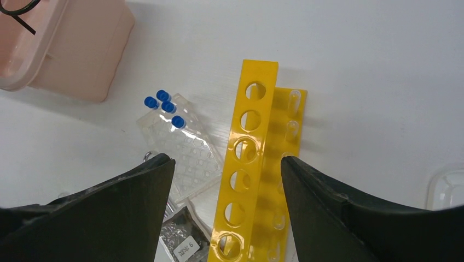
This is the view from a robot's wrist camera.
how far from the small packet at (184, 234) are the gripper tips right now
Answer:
Around 21.4 centimeters, I'd say.
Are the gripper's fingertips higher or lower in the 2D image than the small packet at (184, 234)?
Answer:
The gripper's fingertips are higher in the 2D image.
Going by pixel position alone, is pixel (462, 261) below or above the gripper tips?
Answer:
In the image, pixel (462, 261) is below the gripper tips.
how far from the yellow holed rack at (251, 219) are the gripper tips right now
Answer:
Around 10.5 centimeters, I'd say.
